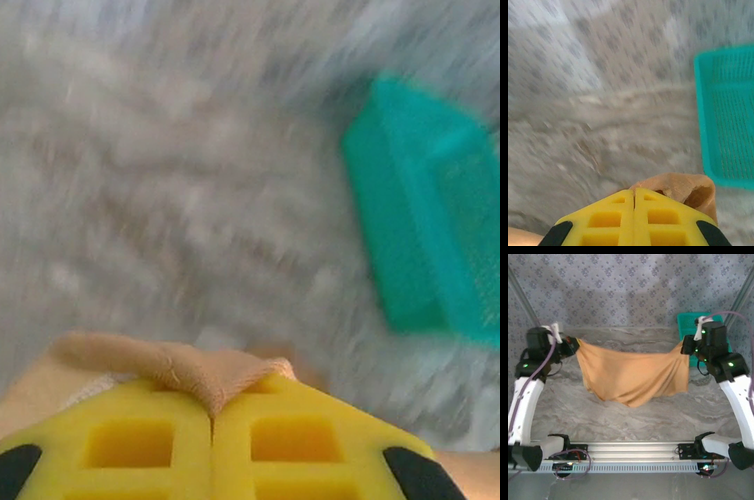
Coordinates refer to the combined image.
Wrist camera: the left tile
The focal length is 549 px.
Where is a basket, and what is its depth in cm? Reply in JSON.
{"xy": [448, 217], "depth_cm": 83.3}
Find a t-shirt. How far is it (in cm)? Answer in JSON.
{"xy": [196, 372], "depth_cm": 8.2}
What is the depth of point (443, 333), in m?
0.587
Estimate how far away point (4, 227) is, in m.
0.441
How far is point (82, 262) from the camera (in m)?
0.467
